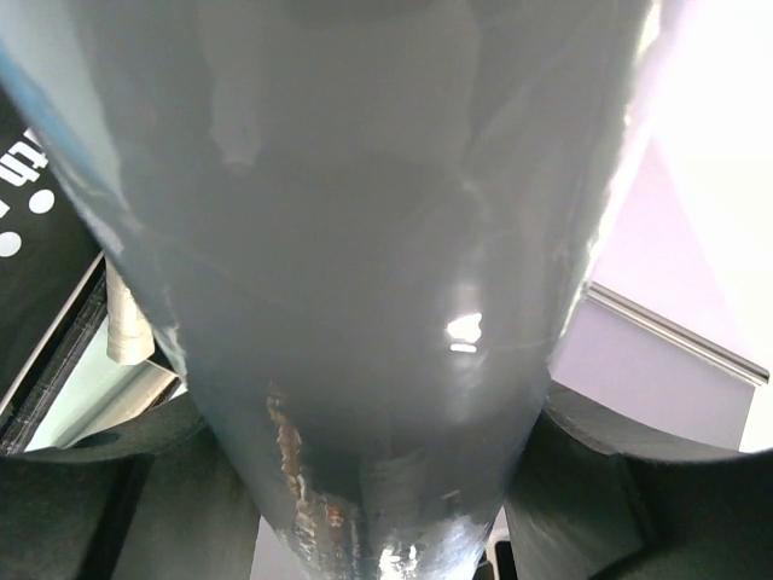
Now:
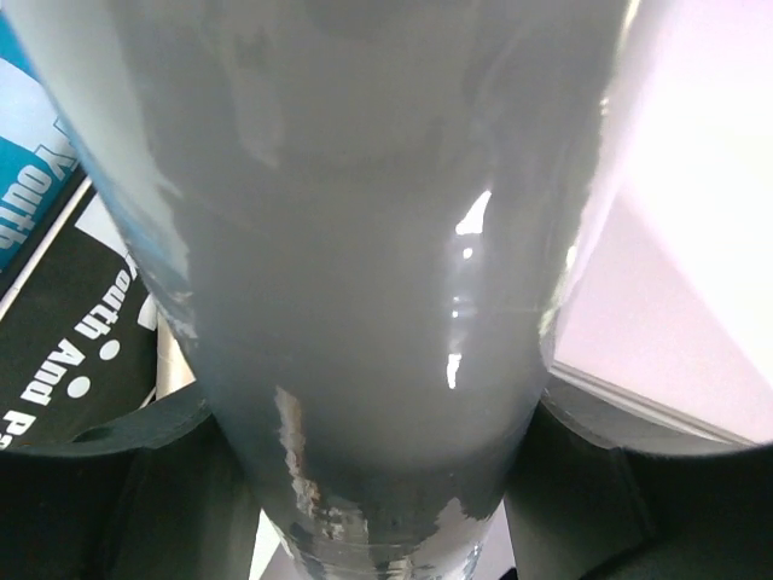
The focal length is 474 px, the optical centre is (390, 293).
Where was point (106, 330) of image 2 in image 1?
[34, 176]
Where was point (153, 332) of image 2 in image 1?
hidden
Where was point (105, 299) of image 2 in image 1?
[28, 135]
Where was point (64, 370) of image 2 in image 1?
out of view
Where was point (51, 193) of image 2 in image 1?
out of view
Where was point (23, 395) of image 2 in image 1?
out of view
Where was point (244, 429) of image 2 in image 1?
on the gripper
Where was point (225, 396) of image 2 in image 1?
on the gripper
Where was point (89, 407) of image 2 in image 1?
[24, 269]
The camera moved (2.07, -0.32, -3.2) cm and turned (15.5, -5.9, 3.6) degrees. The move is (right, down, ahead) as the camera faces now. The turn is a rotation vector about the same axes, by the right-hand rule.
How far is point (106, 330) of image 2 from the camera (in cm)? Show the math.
Match in image 1: (34, 176)
Lens distortion: small
Without the rotation = (34, 176) rotated by (-15.5, 5.9, -3.6) degrees = (110, 329)
Parallax in x = 110 - 106 = 4 px, too small to triangulate
Depth by eye ≈ 25.7 cm
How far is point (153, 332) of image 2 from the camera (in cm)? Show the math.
Match in image 1: hidden, so can't triangulate
Depth by eye ≈ 30.0 cm
